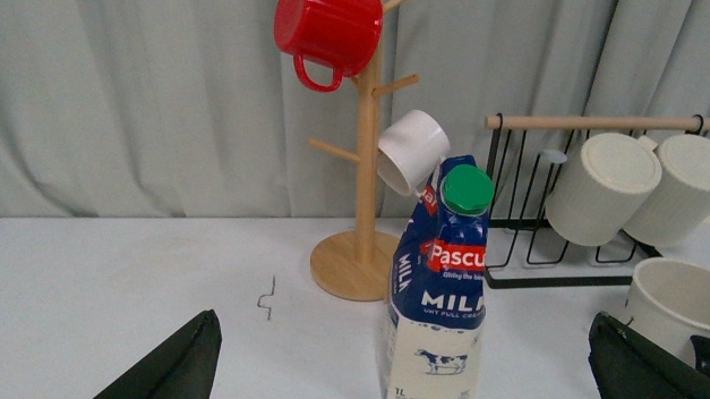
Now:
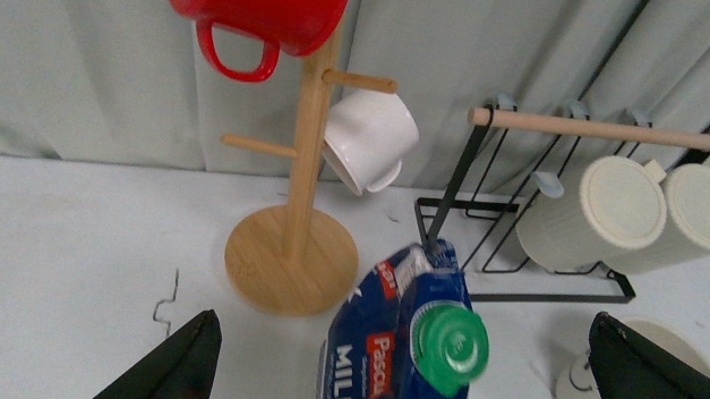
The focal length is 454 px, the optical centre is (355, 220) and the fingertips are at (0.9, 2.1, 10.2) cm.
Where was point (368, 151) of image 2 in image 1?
[414, 157]
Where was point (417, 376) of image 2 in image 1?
[448, 217]
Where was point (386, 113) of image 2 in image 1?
[423, 128]
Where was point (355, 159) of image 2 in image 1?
[405, 163]
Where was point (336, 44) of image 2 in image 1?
[379, 71]
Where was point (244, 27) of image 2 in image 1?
[321, 56]
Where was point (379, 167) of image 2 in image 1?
[424, 169]
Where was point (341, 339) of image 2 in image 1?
[402, 253]
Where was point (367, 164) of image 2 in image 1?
[414, 168]
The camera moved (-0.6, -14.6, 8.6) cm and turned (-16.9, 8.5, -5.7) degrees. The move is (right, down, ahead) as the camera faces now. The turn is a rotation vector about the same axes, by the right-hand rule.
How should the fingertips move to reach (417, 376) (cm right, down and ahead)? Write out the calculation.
Match in image 1: (448, 217)
Lens distortion: small
With the camera's turn undone = (448, 217) rotated by (16.9, -8.5, 5.7) degrees = (388, 87)
Parallax in y = 87 - 376 = -289 px
Pixels from centre = 87 - 220 = -133 px
Depth = (focal length × move down - pixels from centre × move ahead) / parallax = (454 × (-14.6) - (-133) × 8.6) / (-289) = (-6628.4 - (-1143.8)) / (-289) = -5484.6 / (-289) = 19.0 cm
Right of the camera = (x - centre x) × depth / focal length = (417 - 355) × 19.0 / 454 = 2.6 cm
Down from the camera = (y - centre y) × depth / focal length = (376 - 220) × 19.0 / 454 = 6.5 cm
Offset = (right, down, depth) - fingertips = (2.6, 6.5, 19.0) - (0.9, 2.1, 10.2) = (1.7, 4.4, 8.8) cm
Would closing now pinch that exact spot? no
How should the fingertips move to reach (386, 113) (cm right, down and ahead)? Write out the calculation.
Match in image 1: (423, 128)
Lens distortion: small
With the camera's turn undone = (423, 128) rotated by (16.9, -8.5, 5.7) degrees = (375, -18)
Parallax in y = -18 - 113 = -131 px
Pixels from centre = -18 - 220 = -238 px
Depth = (focal length × move down - pixels from centre × move ahead) / parallax = (454 × (-14.6) - (-238) × 8.6) / (-131) = (-6628.4 - (-2046.8)) / (-131) = -4581.6 / (-131) = 35.0 cm
Right of the camera = (x - centre x) × depth / focal length = (386 - 355) × 35.0 / 454 = 2.4 cm
Down from the camera = (y - centre y) × depth / focal length = (113 - 220) × 35.0 / 454 = -8.2 cm
Offset = (right, down, depth) - fingertips = (2.4, -8.2, 35.0) - (0.9, 2.1, 10.2) = (1.5, -10.3, 24.8) cm
Would closing now pinch that exact spot? no
